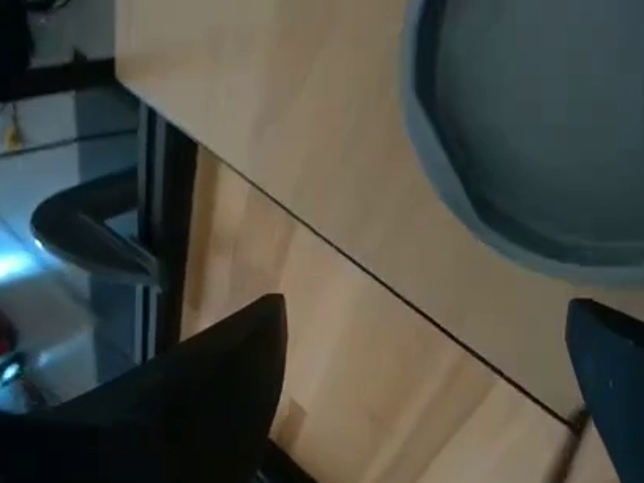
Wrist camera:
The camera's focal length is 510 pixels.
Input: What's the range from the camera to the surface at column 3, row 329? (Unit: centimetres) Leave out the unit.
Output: 321.3
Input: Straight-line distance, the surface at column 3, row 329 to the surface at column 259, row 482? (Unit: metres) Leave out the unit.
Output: 3.393
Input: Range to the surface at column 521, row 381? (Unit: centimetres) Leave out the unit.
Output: 19.2
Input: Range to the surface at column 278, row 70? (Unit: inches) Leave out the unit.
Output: 5.8
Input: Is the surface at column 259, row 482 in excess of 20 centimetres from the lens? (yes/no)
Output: Yes.
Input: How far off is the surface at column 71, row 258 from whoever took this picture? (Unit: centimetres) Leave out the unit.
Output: 30.7
